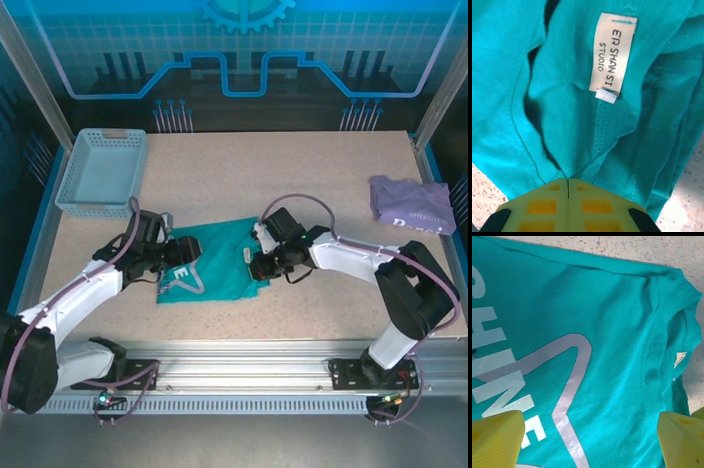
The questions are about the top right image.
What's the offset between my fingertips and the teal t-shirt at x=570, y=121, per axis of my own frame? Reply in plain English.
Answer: For the tool tip to get to the teal t-shirt at x=570, y=121, move it 0.1 cm to the right, 2.4 cm up and 2.5 cm forward.
